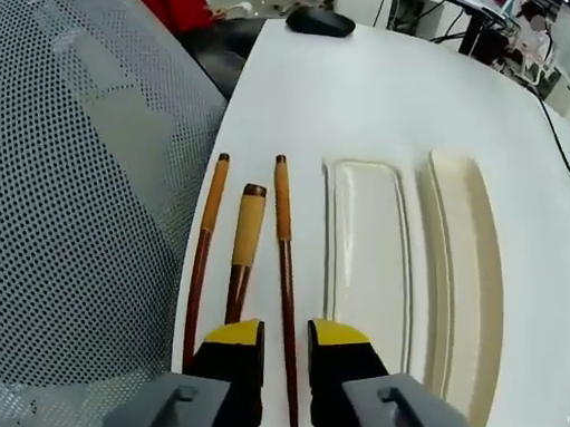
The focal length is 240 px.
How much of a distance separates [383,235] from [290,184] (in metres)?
0.072

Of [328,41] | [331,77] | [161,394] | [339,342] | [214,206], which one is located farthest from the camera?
[328,41]

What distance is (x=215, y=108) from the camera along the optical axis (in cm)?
19.9

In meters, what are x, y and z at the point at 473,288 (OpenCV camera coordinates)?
(0.134, 0.052, 0.121)

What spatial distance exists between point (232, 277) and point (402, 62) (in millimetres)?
313

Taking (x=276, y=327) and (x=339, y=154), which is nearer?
(x=276, y=327)

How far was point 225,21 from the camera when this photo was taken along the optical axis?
26.74 inches

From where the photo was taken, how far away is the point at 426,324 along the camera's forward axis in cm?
12.0

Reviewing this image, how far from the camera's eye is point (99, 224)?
0.343ft

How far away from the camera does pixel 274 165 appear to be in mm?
171

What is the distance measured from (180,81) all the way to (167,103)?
25mm

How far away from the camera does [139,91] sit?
0.124 m

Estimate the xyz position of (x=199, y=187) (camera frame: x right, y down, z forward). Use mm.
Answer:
(-69, -21, 181)

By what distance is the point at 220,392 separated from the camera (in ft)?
0.180

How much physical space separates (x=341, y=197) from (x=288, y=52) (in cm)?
20.6

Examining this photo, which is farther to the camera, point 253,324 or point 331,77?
point 331,77

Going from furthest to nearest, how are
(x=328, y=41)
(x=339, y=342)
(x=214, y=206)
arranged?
(x=328, y=41), (x=214, y=206), (x=339, y=342)

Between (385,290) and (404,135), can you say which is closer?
(385,290)

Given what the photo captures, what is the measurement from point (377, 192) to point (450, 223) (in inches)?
2.41

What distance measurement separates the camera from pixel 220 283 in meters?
0.138

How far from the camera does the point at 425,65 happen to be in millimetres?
236

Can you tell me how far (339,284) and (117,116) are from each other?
0.173m

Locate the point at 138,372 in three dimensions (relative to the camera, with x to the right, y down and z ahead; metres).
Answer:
(-0.103, 0.112, 0.114)
